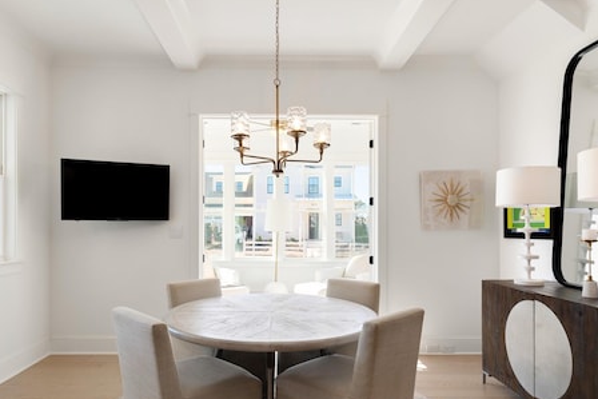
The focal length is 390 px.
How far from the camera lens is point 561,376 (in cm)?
218

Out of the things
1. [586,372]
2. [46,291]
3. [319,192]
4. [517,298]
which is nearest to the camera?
[586,372]

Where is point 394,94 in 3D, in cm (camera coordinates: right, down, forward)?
(91, -100, 386)

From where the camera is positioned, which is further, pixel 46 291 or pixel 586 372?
pixel 46 291

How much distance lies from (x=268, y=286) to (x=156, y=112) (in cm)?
242

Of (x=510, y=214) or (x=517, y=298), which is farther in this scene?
(x=510, y=214)

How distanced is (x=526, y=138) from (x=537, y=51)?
69cm

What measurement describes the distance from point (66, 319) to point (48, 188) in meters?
1.25

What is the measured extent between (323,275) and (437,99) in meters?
2.88

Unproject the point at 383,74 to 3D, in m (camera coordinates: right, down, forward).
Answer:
(0.81, -1.19, 3.87)

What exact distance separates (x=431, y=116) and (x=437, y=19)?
1.11 m

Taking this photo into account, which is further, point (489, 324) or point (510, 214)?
point (510, 214)

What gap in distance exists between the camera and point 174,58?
11.5 ft

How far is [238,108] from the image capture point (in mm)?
3791

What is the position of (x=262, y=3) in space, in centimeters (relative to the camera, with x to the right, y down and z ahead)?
(-27, -141, 293)

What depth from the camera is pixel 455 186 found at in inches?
149

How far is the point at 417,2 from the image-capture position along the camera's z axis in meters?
2.76

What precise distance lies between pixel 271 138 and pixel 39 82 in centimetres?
320

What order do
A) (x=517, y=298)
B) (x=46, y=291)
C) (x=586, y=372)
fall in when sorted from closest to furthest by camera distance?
(x=586, y=372) < (x=517, y=298) < (x=46, y=291)

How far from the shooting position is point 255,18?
3128 millimetres

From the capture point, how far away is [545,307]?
7.75ft

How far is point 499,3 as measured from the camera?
298 centimetres

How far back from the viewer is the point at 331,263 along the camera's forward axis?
5982 mm
